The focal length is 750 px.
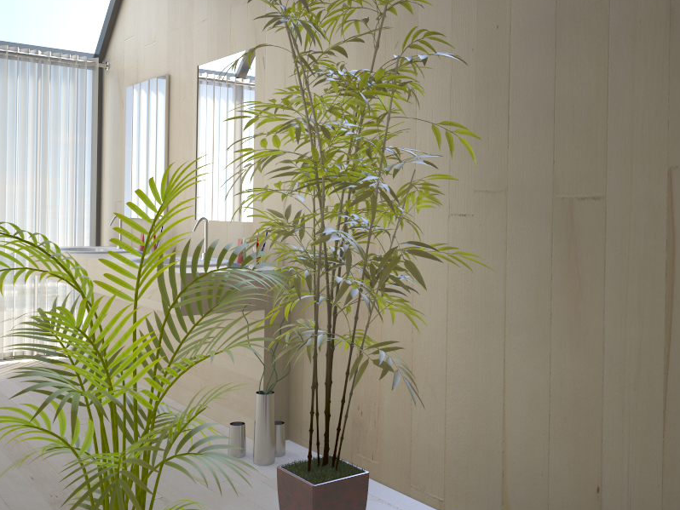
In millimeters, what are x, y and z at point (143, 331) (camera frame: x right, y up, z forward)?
(-1157, -449, 4517)

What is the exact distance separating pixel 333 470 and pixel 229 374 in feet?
4.84

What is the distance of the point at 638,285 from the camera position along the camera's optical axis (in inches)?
79.4

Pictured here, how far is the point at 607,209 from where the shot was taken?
2089 millimetres

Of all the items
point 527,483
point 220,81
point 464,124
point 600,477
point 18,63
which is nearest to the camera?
point 600,477

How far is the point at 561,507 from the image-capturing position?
225cm

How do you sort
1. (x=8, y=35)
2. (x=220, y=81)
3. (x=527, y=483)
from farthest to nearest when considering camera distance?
(x=8, y=35)
(x=220, y=81)
(x=527, y=483)

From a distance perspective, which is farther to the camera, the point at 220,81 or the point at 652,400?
the point at 220,81

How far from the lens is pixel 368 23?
2.94 meters

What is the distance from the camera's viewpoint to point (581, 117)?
215cm

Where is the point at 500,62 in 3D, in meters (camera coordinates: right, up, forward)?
(0.52, 0.62, 2.39)

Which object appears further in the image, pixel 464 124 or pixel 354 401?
pixel 354 401

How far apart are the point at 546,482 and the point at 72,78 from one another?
4.32 meters

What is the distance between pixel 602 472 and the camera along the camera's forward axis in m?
2.13

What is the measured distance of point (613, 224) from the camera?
6.80ft

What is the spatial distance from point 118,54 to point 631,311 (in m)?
4.21

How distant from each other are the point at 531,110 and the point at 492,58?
249mm

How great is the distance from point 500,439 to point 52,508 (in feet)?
5.07

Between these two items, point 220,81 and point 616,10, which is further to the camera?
point 220,81

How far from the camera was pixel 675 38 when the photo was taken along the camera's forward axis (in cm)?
191

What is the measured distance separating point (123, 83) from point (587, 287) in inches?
153

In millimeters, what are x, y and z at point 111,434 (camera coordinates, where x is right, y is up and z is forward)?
(-1046, -821, 3539)

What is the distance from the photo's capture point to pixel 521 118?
7.64 feet
